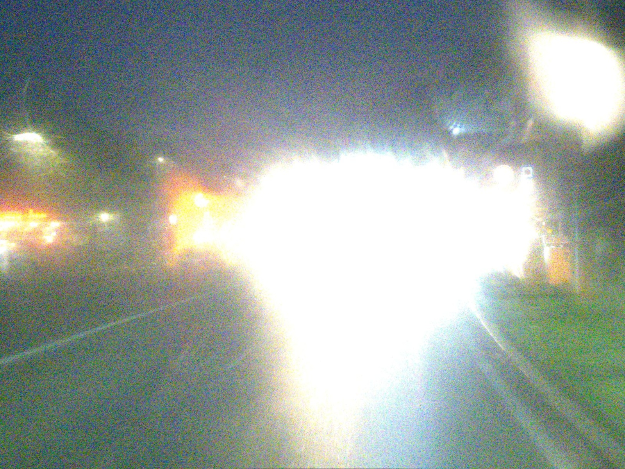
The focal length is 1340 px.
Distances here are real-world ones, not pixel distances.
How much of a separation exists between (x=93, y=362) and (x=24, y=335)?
3372 mm

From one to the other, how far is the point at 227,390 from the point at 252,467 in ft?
10.8

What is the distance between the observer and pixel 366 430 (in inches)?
366

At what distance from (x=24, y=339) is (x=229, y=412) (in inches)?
224

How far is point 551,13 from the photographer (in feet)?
68.4

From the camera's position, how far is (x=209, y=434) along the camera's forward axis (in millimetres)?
8998

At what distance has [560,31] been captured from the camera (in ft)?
68.4

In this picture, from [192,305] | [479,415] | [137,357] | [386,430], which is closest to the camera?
[386,430]

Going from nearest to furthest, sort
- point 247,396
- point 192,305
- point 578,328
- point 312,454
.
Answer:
point 312,454
point 247,396
point 578,328
point 192,305

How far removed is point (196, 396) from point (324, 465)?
9.24ft

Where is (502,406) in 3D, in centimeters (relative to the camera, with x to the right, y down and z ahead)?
(151, 136, 1066)

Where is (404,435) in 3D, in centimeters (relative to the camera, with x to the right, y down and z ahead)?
(63, 137, 917)

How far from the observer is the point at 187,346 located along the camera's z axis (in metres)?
14.7

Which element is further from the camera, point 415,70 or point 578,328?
point 415,70

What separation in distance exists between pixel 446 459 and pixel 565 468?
719 mm

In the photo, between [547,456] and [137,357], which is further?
[137,357]

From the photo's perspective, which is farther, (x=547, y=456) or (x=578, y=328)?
(x=578, y=328)

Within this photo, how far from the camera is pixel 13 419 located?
9.52 meters

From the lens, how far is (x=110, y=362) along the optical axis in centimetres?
1305

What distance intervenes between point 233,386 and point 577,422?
3.14 metres

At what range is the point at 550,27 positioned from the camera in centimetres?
2087

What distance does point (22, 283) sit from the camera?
1102 inches

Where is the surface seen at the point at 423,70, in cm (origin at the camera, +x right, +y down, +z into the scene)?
(352, -513, 4227)
